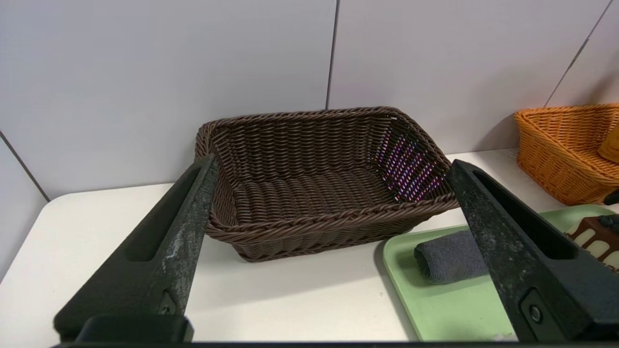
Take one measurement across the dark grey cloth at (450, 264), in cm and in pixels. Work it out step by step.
True span ≈ 4.9 cm
Edge pixels: (442, 237), (456, 281)
Span in pixels = sqrt((456 - 442)^2 + (281 - 237)^2) = 46 px
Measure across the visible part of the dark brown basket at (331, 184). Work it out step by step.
True span ≈ 18.8 cm
Edge pixels: (317, 111), (336, 248)
Span in pixels = sqrt((336 - 317)^2 + (248 - 111)^2) = 138 px
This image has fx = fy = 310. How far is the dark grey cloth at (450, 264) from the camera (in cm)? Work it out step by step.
Depth = focal length * true span / span in pixels = 310 * 4.9 / 46 = 33.0 cm
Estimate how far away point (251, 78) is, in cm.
39.5
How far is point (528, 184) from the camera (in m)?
0.516
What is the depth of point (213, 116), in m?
0.417
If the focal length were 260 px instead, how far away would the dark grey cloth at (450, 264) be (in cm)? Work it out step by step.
Depth = focal length * true span / span in pixels = 260 * 4.9 / 46 = 27.7 cm
